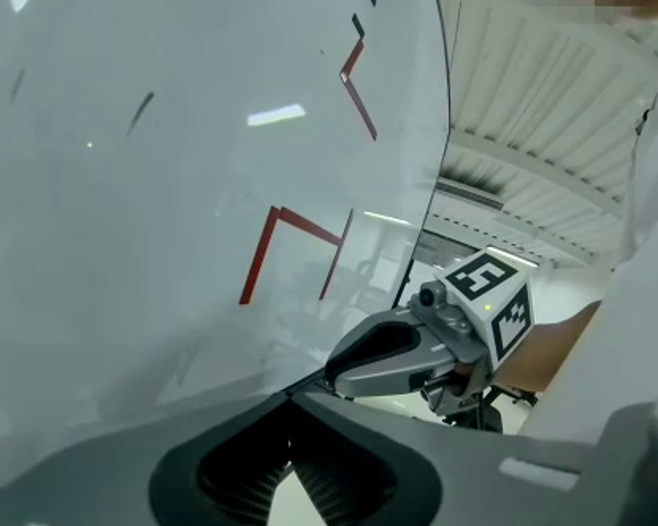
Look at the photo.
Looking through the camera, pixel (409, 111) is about 38.7 centimeters away.
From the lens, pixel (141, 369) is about 11.1 centimeters away.
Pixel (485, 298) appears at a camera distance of 18.2 centimeters.
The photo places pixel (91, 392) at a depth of 8.2 centimeters.
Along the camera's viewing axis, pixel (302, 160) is 18.7 centimeters out.
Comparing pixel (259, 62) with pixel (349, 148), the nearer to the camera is pixel (259, 62).
